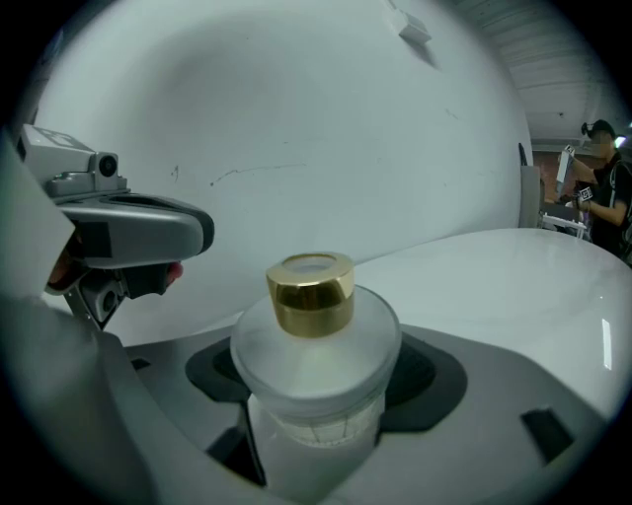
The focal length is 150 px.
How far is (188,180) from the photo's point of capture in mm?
231

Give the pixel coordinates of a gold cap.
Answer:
[309, 293]

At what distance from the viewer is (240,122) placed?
22.5 centimetres

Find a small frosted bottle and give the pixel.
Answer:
(314, 360)
